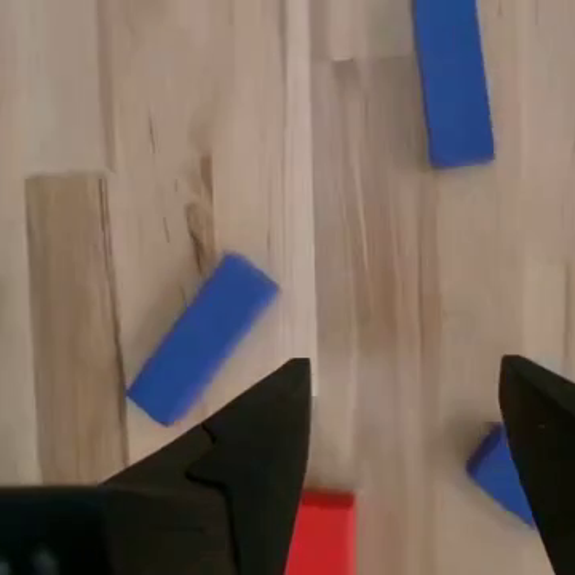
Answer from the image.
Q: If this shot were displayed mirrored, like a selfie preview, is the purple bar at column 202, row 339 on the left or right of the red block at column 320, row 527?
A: right
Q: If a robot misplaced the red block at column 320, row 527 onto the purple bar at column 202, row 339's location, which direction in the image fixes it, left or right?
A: right
